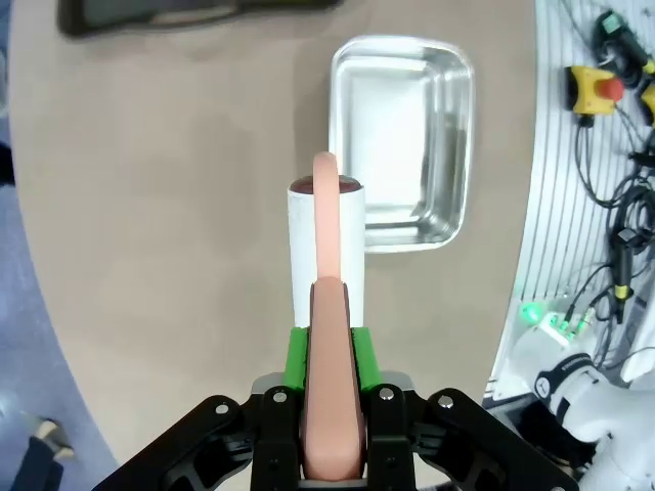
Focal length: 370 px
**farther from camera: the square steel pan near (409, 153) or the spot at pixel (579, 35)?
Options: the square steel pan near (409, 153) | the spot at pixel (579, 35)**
the spot at pixel (579, 35)

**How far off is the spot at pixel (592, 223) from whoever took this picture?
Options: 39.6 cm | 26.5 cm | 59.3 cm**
59.3 cm

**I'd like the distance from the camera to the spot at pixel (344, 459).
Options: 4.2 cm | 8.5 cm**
8.5 cm

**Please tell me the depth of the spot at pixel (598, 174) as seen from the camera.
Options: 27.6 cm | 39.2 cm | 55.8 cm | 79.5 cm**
55.8 cm

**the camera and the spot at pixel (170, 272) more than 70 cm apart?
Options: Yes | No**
No

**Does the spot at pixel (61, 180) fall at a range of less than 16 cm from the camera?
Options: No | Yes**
No

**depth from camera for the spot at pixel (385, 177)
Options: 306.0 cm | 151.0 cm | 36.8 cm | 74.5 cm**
36.8 cm

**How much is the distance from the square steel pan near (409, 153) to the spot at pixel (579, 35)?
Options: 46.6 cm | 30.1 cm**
46.6 cm

